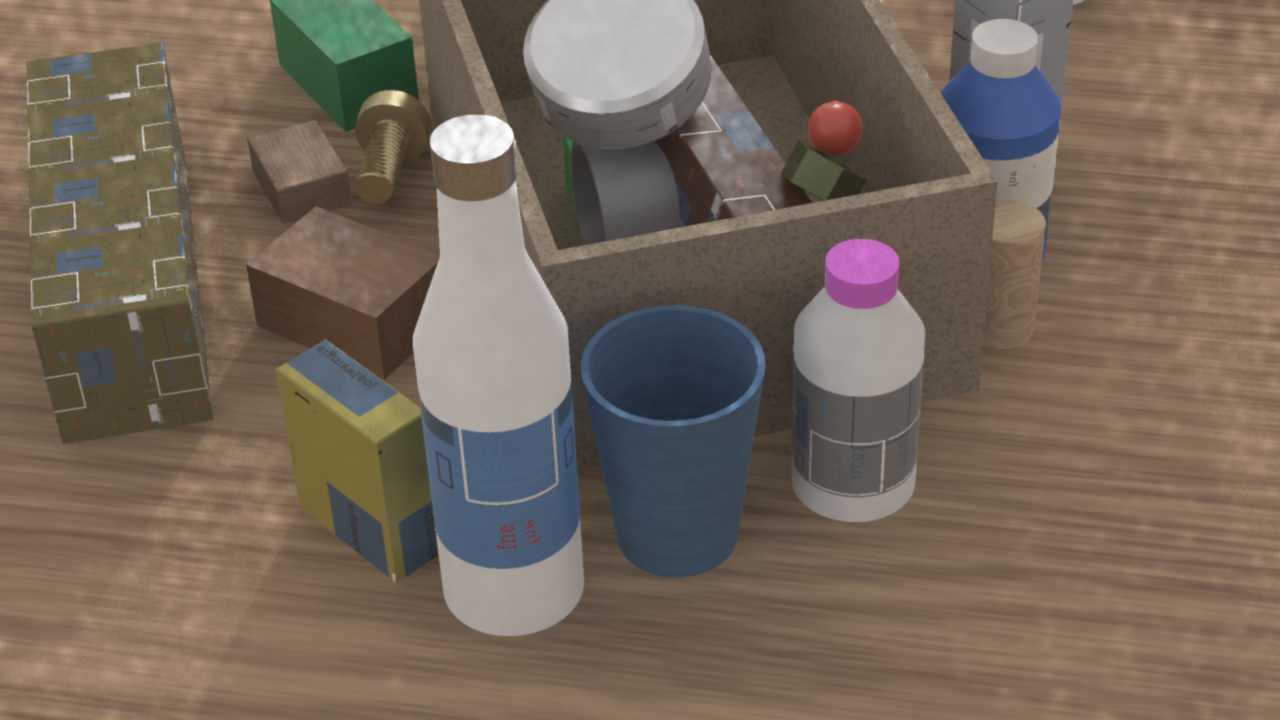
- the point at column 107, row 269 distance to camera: 104.0 centimeters
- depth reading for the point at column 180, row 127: 124.8 centimeters
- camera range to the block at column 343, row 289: 107.7 centimeters
